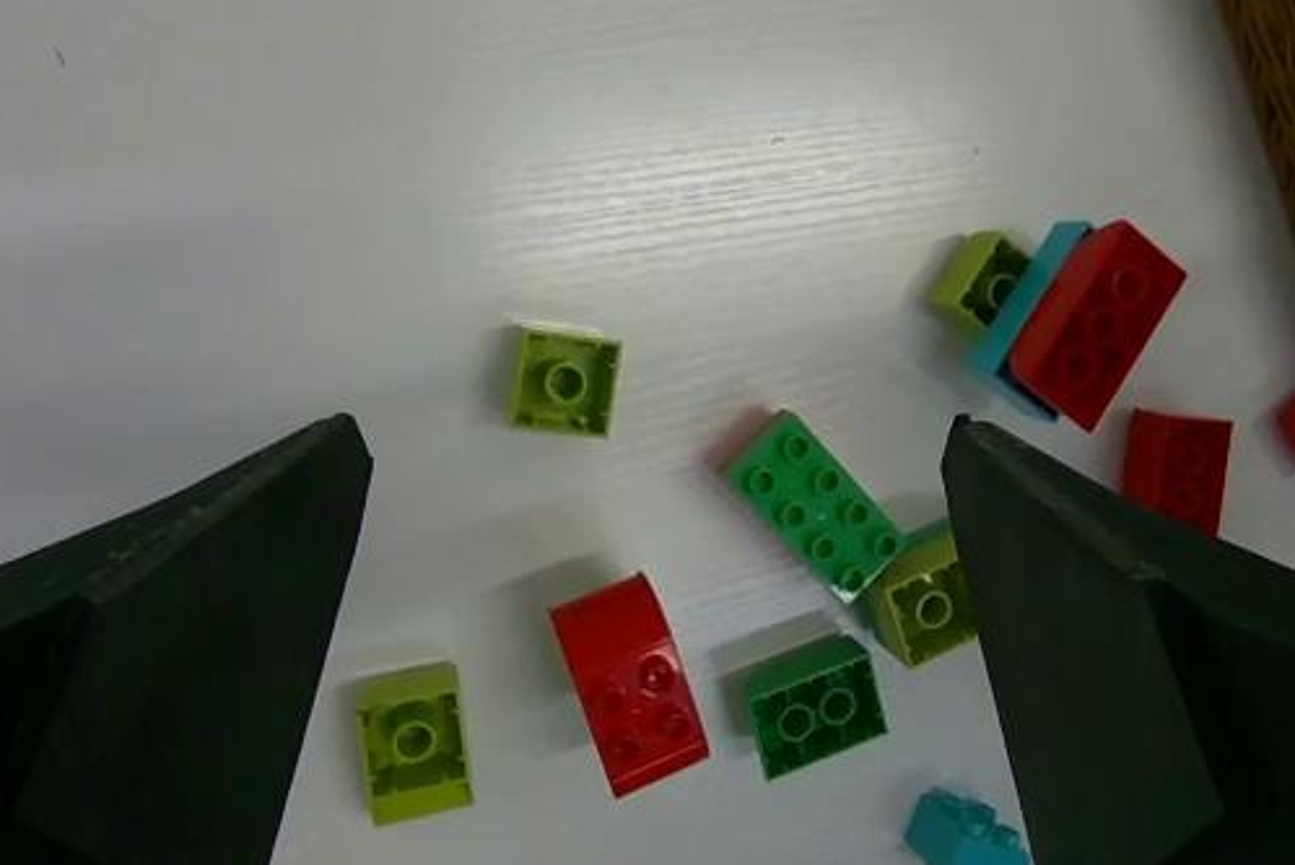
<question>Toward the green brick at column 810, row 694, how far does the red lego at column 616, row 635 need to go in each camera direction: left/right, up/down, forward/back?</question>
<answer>right: 2.5 inches, down: 1.5 inches, forward: 2.2 inches</answer>
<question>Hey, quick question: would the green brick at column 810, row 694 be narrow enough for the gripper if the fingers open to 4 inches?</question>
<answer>yes</answer>
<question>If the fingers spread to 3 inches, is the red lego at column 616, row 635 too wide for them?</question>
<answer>no</answer>
